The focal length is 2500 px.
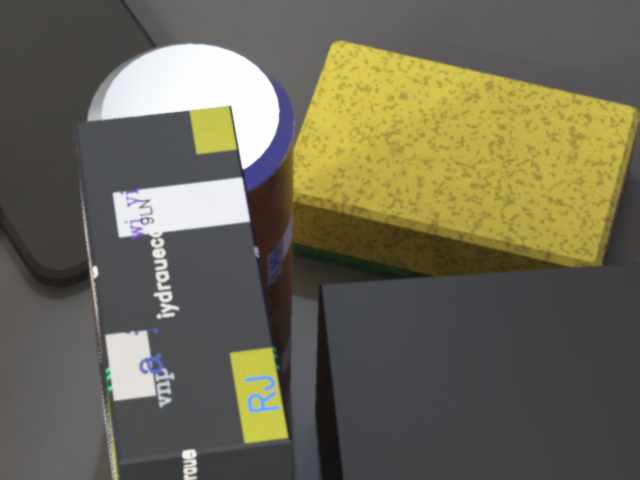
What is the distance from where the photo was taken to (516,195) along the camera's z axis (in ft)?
2.469

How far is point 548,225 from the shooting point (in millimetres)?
746

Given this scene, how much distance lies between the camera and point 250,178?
0.630 m

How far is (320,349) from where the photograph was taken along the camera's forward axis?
0.698m

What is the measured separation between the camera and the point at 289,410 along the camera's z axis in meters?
0.745

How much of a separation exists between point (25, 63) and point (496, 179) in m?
0.162

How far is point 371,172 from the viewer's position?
757 millimetres

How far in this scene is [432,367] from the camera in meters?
0.672

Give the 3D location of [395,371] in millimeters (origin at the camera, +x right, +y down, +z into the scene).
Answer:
(20, 35, 671)

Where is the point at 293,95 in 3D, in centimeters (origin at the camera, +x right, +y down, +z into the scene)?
(-0.9, -4.7, 81.3)

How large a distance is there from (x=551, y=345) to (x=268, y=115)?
10.4 cm

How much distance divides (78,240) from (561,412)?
179 mm

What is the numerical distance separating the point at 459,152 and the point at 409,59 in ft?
0.128

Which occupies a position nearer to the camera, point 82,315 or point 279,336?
point 279,336

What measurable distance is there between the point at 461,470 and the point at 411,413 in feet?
0.070

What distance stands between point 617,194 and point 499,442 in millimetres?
125

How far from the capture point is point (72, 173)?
2.571ft

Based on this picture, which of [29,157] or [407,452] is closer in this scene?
[407,452]

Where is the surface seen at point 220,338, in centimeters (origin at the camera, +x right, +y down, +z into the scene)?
(-2.2, 2.1, 54.6)

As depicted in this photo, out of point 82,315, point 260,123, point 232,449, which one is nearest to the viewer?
point 232,449

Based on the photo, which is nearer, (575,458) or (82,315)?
(575,458)

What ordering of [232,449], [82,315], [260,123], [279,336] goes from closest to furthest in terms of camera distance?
[232,449] → [260,123] → [279,336] → [82,315]

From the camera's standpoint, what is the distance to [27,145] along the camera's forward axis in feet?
2.591
